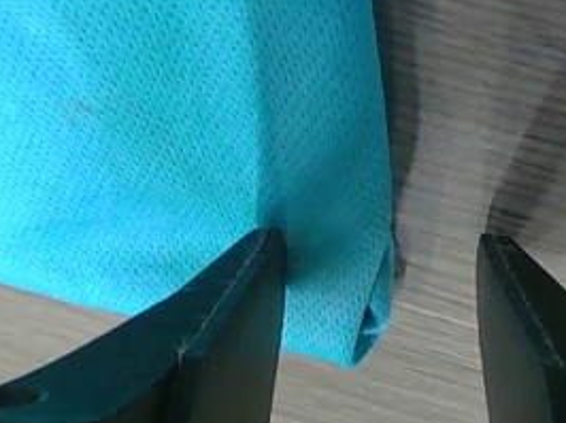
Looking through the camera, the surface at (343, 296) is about 6.2 inches away.
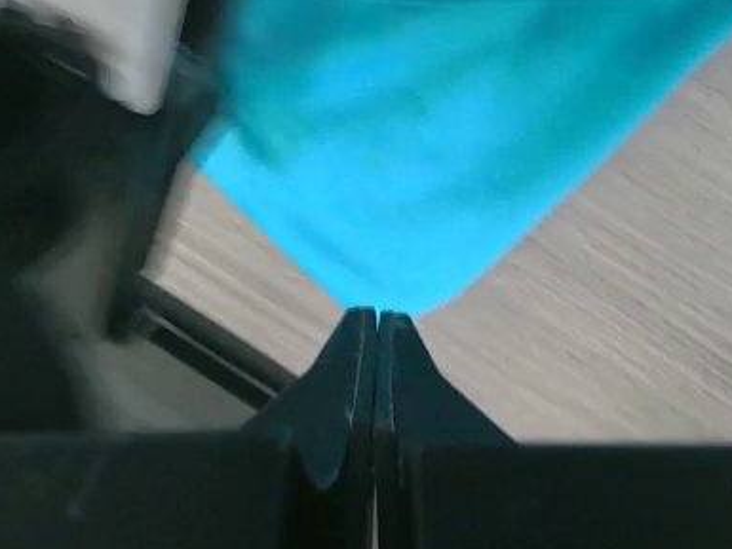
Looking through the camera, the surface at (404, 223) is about 9.8 inches away.
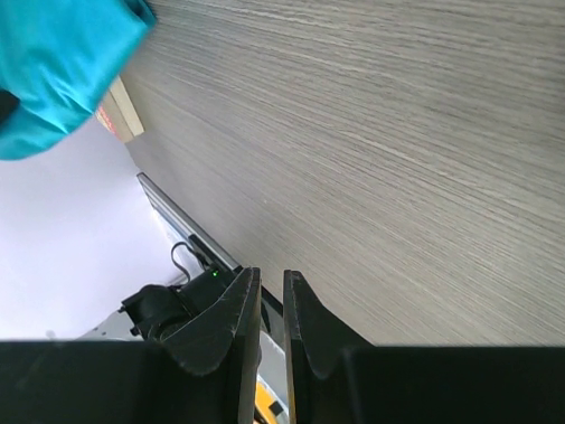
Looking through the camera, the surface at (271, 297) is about 20.5 inches away.
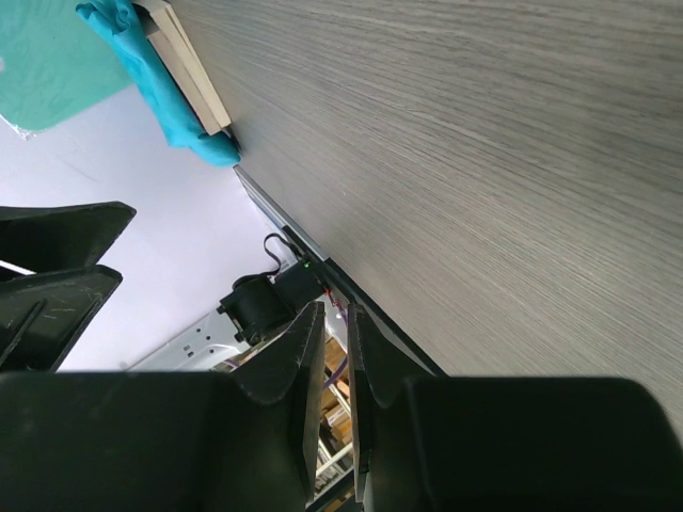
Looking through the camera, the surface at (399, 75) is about 6.6 inches away.
